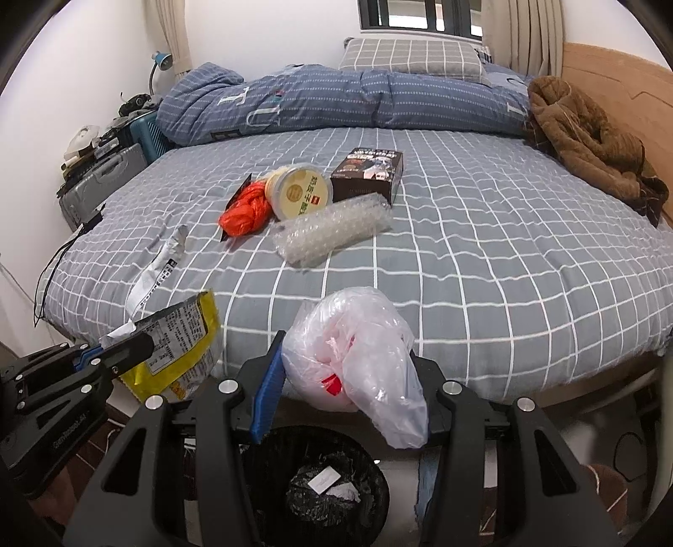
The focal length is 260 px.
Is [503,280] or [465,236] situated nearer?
[503,280]

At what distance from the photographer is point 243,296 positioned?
0.255m

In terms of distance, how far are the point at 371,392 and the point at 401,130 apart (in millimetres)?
911

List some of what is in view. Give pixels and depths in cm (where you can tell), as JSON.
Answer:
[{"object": "grey checked bed", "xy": [484, 269], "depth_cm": 26.8}, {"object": "brown blanket", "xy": [589, 139]}, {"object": "pillow", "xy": [412, 57], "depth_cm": 74.8}, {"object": "folded blue duvet", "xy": [337, 101], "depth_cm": 73.8}, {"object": "dark box", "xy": [370, 173], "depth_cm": 35.1}, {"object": "crumpled clear plastic bag", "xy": [362, 349]}]

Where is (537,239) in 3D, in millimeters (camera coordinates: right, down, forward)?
(284, -51, 297)

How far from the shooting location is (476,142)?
68.6 cm

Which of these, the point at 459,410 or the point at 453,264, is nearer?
the point at 459,410

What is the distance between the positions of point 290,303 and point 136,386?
6.20 inches

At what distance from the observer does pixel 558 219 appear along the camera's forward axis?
325mm

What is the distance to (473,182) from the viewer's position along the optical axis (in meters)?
0.425

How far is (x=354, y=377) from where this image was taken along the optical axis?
82 mm

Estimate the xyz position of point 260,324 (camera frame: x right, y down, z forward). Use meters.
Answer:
(-0.078, 0.048, 0.235)

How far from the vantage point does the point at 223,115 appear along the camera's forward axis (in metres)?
0.829

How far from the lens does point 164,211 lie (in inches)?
17.79

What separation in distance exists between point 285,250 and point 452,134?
2.580ft

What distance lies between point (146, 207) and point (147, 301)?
1.230 ft

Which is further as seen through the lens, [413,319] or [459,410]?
[413,319]

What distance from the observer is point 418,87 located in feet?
2.254
